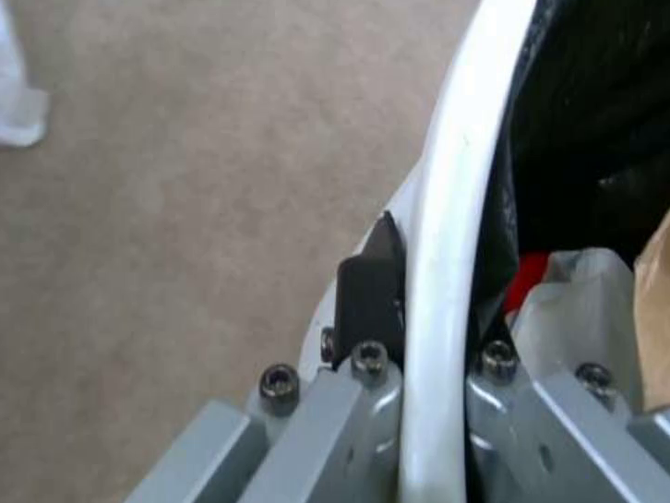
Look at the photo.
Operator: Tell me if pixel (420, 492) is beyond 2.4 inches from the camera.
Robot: Yes.
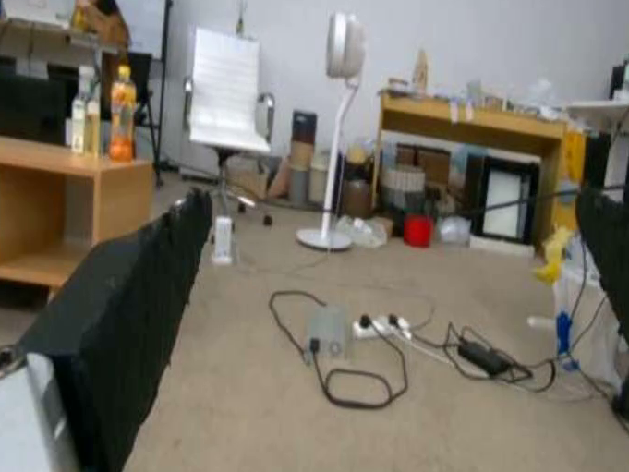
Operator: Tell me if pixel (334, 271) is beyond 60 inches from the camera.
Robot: Yes.
